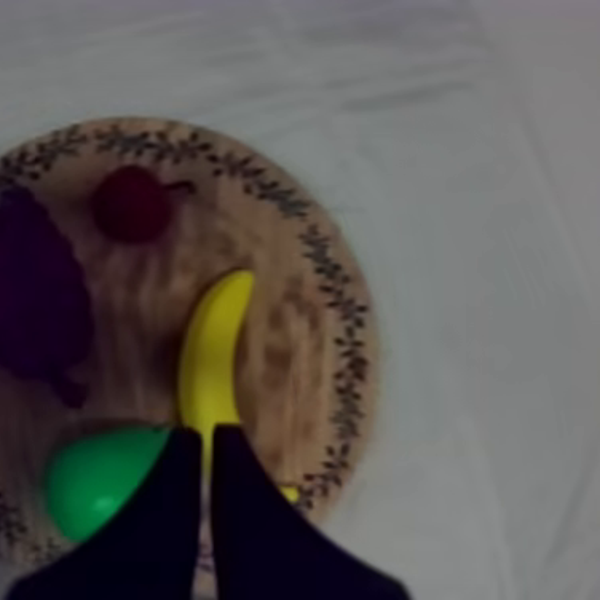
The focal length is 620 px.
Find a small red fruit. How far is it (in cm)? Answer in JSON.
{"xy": [130, 198], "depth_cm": 35.6}
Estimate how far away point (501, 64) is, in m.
0.508
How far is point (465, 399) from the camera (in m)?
0.431
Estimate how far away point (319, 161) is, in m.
0.438
